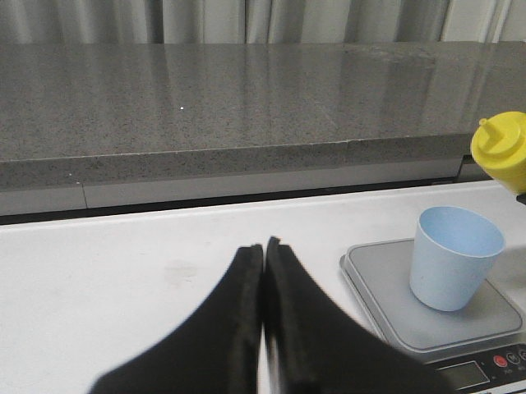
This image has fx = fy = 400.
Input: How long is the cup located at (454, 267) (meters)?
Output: 0.101
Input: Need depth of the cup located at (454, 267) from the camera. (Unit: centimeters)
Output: 35.6
